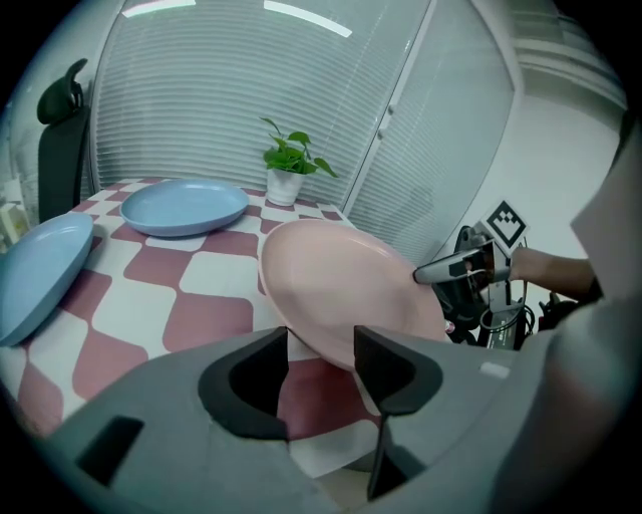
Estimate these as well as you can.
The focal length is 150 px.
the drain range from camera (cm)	Not found
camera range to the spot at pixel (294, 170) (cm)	35.3
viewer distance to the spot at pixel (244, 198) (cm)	28.9
